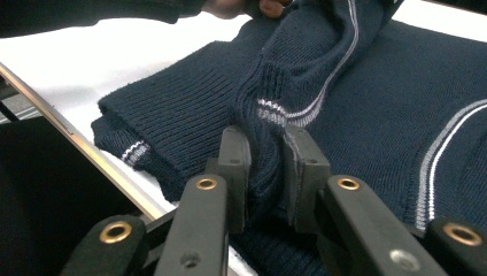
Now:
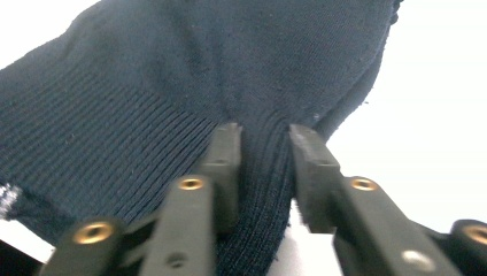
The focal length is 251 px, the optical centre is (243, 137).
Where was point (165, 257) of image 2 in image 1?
on the gripper
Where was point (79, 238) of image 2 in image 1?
on the gripper
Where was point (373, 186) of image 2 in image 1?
on the gripper
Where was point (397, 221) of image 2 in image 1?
on the gripper
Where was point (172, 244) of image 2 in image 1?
on the gripper
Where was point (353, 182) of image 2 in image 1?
on the gripper
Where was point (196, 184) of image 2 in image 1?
on the gripper
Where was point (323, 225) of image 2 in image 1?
on the gripper
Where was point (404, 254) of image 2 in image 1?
on the gripper
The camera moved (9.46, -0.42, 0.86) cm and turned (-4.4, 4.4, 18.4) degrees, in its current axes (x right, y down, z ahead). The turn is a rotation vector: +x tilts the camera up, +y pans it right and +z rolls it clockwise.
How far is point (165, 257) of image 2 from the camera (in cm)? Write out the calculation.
Same point in image 1: it moves with the camera, so can't triangulate
Depth ≈ 5.0 cm
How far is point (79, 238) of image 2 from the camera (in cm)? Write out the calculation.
Same point in image 1: it moves with the camera, so can't triangulate
Depth ≈ 5.6 cm
